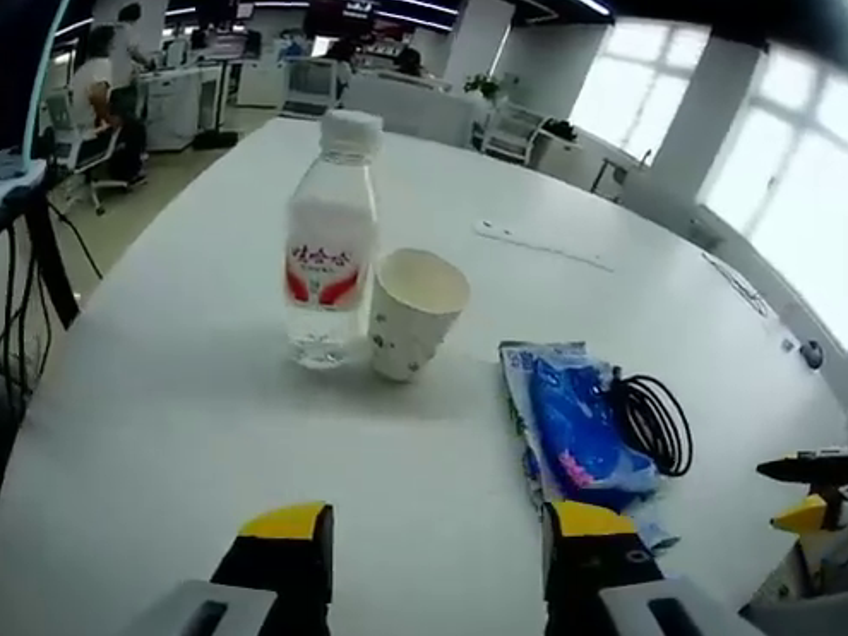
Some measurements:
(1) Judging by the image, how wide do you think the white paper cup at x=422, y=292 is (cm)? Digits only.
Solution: 5.3
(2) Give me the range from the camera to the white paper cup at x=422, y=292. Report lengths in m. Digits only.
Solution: 0.260
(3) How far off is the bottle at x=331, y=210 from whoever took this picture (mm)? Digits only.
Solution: 175
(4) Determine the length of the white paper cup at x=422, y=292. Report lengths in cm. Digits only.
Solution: 9.3
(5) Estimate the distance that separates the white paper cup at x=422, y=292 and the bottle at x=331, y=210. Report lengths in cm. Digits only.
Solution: 10.1
